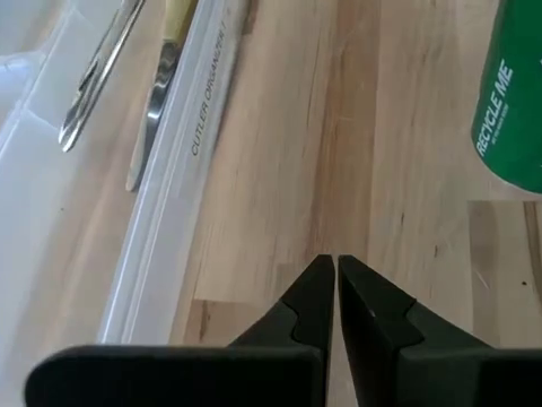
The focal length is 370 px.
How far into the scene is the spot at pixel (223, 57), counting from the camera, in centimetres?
23.0 cm.
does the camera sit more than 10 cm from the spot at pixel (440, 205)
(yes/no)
Yes.
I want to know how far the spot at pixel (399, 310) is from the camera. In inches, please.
2.7 in.
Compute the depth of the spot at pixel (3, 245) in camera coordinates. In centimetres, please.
20.0 cm.
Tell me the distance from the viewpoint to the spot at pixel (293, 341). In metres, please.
0.058 m.
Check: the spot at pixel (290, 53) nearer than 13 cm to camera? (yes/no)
No.
